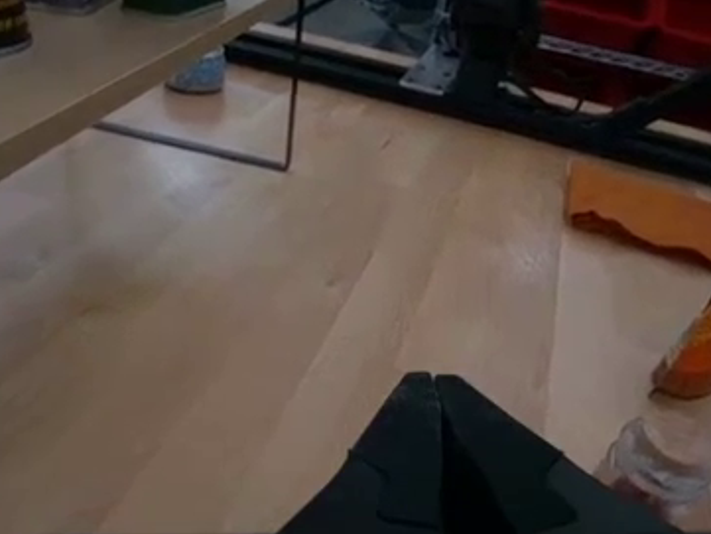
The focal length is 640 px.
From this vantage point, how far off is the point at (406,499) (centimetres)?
The point at (406,499) has a depth from the camera of 6.4 centimetres.

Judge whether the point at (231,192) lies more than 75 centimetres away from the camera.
No.

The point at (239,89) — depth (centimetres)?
The camera is separated from the point at (239,89) by 65.5 centimetres.

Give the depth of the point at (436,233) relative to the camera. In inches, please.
The range from the camera to the point at (436,233) is 18.6 inches.

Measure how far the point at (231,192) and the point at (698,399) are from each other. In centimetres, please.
Taking depth into account, the point at (231,192) and the point at (698,399) are 34.2 centimetres apart.

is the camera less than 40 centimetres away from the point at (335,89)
No.

